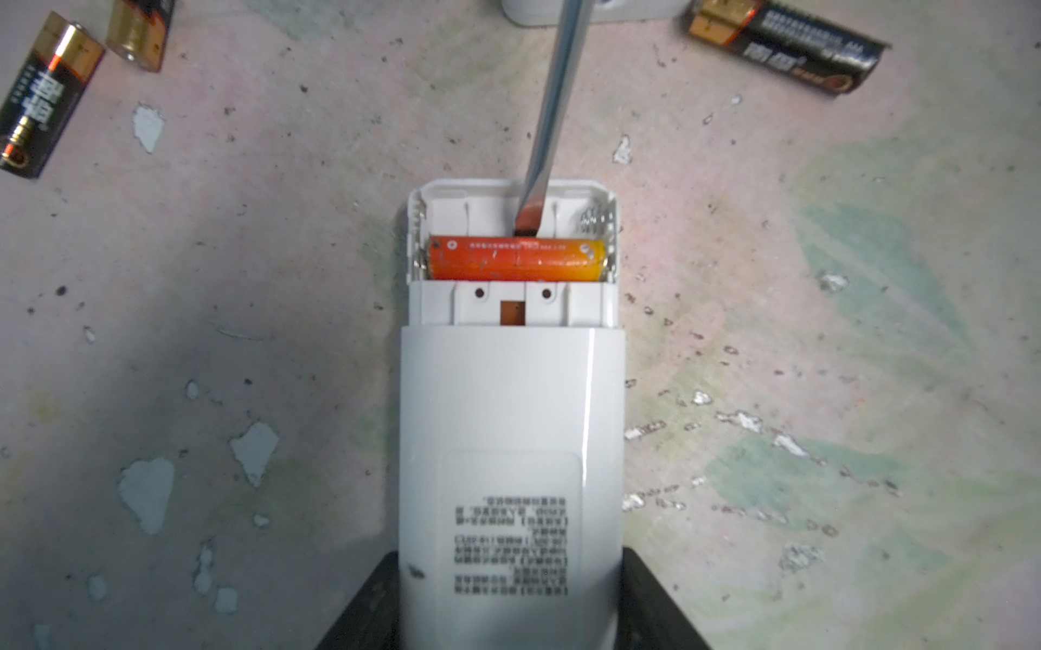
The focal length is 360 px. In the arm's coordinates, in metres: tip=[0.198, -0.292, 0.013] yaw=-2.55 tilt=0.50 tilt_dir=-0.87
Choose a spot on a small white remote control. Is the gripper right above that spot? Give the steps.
Small white remote control: at (509, 421)
Going straight down, the gripper lands at: (503, 566)
Offset right in the image: about 0.002 m
Offset up in the image: about 0.036 m
Image right, in the arm's axes = (cos(yaw), sin(yaw)) = (cos(-2.55), sin(-2.55)) = (-0.830, -0.558)
Image up, in the arm's axes = (-sin(yaw), cos(yaw)) = (0.558, -0.830)
Move = offset right * image right + offset up * image up = 0.002 * (-0.830, -0.558) + 0.036 * (0.558, -0.830) = (0.018, -0.031) m
Goal = tip + move = (0.198, -0.292) + (0.018, -0.031) = (0.216, -0.323) m
Distance to move = sqrt(0.018^2 + (-0.031)^2) = 0.036 m
Lined up (within 0.02 m)? 0.036 >= 0.02, so no
